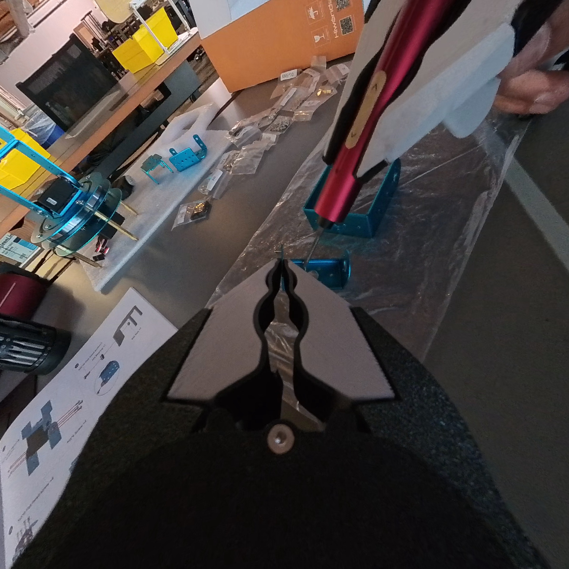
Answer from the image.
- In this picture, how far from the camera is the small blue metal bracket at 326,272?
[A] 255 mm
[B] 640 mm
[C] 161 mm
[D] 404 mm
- [C]
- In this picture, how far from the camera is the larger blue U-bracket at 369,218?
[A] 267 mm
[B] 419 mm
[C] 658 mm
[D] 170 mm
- [D]
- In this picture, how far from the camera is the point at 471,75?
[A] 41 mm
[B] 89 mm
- [B]
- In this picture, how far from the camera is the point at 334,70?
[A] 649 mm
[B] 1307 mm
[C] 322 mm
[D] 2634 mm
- [C]
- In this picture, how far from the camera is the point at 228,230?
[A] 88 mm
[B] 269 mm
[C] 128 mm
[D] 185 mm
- [B]
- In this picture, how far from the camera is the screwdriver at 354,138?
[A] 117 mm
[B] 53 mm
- [A]
